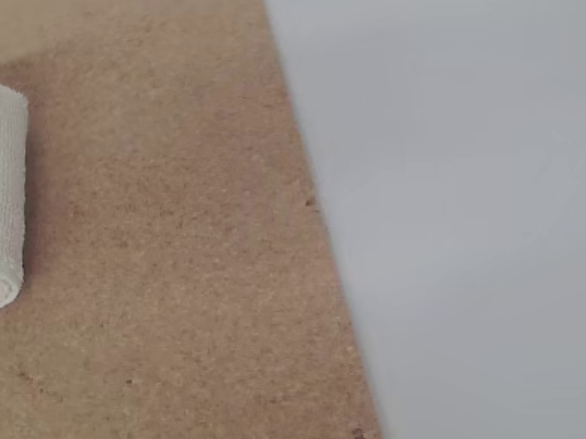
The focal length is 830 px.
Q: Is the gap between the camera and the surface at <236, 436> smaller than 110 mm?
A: No
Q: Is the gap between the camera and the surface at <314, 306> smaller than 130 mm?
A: No
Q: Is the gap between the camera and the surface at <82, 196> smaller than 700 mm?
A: Yes
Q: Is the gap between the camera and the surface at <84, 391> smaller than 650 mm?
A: Yes
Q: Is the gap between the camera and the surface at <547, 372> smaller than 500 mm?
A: Yes
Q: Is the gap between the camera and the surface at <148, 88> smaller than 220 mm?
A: No
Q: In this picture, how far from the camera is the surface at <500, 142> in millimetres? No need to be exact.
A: In camera coordinates, the surface at <500, 142> has a depth of 329 mm.
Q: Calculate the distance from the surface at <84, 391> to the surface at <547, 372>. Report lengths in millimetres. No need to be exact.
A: The estimated distance from the surface at <547, 372> to the surface at <84, 391> is 170 mm.
